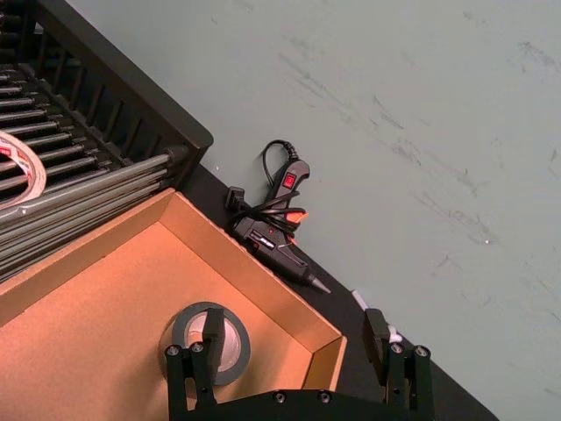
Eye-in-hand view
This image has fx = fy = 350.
**I'd like the distance from the camera to the silver tape located at (x=237, y=327).**
25.7 centimetres

**I'd like the distance from the camera to the spot at pixel (x=361, y=218).**
37.0 centimetres

**I'd like the distance from the camera to the spot at pixel (x=140, y=375).**
22.1 centimetres

